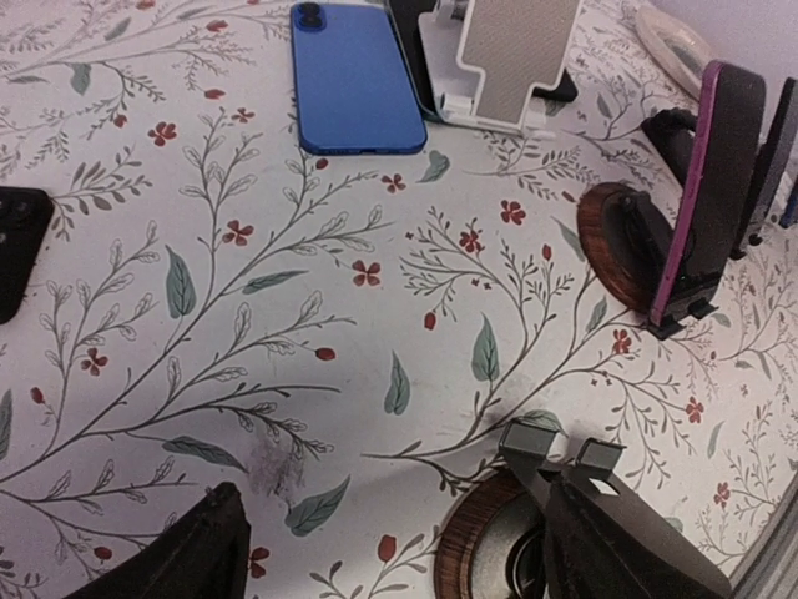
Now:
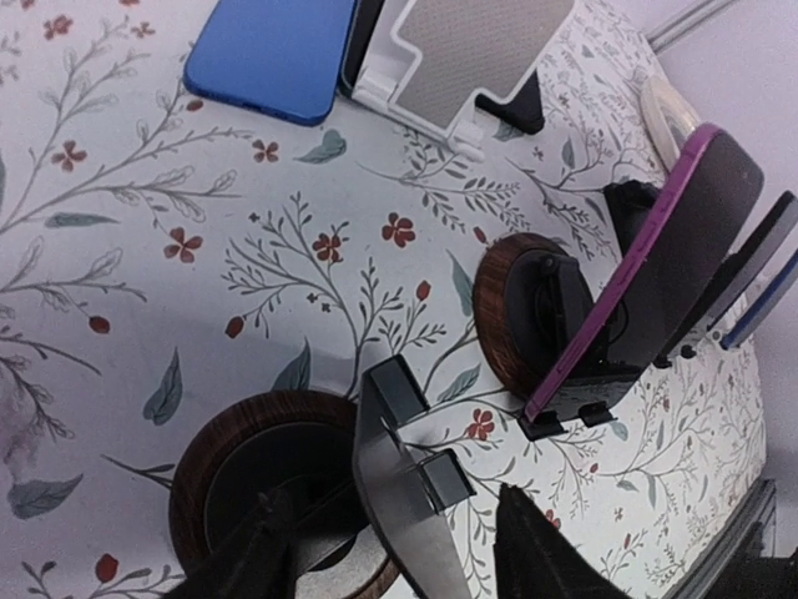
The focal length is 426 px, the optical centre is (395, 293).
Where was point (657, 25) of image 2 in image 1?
out of view
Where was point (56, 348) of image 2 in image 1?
[295, 385]
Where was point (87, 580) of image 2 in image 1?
[372, 565]
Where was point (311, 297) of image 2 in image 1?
[474, 282]
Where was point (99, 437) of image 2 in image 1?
[354, 441]
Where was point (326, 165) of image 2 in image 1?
[441, 179]
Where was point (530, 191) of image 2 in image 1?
[589, 149]
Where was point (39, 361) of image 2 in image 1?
[283, 400]
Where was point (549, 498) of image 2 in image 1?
[688, 388]
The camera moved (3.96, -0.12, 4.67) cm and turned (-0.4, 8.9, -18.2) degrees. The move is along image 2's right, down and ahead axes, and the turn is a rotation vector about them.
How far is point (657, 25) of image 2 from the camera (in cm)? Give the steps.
In image 1: out of view, so can't triangulate
Depth: about 52.9 cm
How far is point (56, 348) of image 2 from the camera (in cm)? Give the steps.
In image 1: (295, 385)
Lens distortion: too large to triangulate
Depth: about 11.2 cm
